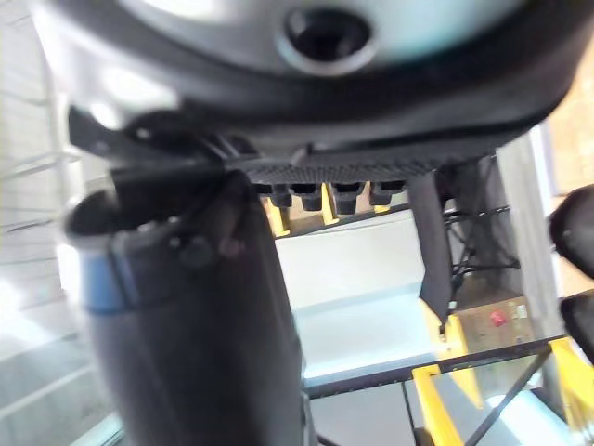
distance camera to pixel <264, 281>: 6.7 centimeters
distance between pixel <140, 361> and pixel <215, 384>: 1.5 centimeters
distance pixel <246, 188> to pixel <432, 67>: 4.4 centimeters
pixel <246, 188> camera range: 6.5 centimeters
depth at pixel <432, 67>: 5.2 centimeters
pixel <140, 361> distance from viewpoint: 5.0 centimeters
